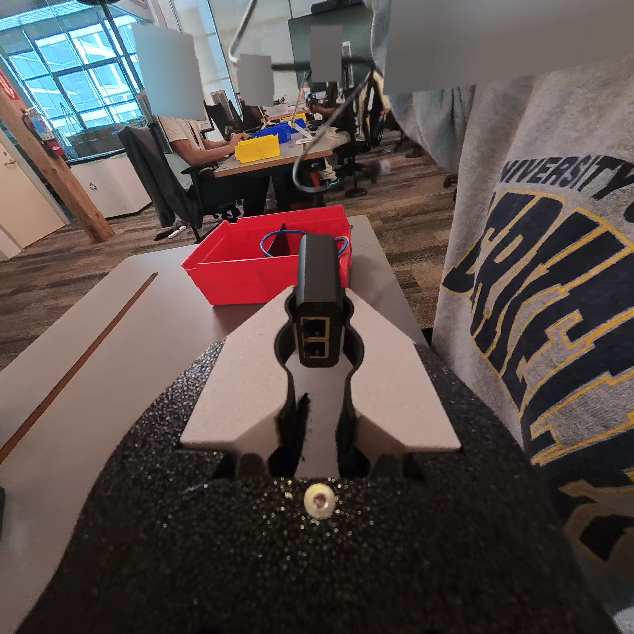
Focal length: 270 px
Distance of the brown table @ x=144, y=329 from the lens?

~52.4 cm

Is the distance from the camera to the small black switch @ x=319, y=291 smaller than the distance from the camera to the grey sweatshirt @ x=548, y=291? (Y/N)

Y

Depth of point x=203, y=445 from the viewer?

~6.3 cm

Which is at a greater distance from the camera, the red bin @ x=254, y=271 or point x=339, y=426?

the red bin @ x=254, y=271

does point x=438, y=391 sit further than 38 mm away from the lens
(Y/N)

Y

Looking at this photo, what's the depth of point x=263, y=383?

~7.9 cm

